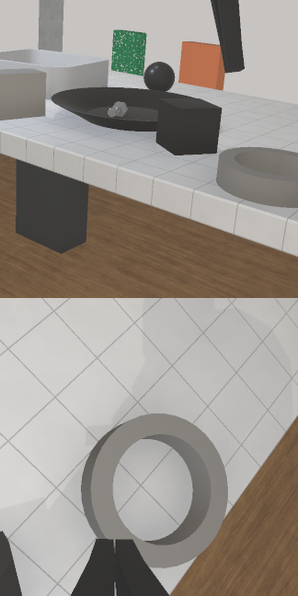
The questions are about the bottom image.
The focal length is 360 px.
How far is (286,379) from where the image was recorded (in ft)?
1.130

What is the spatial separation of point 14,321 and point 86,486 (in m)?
0.123

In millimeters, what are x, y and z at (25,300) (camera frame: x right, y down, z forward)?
(-87, -103, 245)

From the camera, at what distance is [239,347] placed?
324 millimetres

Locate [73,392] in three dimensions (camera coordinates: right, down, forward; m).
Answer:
(-0.054, -0.039, 0.253)

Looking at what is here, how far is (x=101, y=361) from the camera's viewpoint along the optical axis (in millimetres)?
265

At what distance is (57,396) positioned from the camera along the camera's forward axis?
0.247 meters

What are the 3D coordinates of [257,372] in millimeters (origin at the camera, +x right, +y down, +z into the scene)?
(96, -66, 330)

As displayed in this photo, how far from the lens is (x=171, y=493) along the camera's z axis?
278mm

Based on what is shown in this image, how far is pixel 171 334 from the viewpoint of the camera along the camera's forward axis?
295 mm

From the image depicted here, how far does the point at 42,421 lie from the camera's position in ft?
0.788

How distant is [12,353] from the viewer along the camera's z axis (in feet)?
0.777

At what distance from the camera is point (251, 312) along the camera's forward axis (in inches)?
13.20
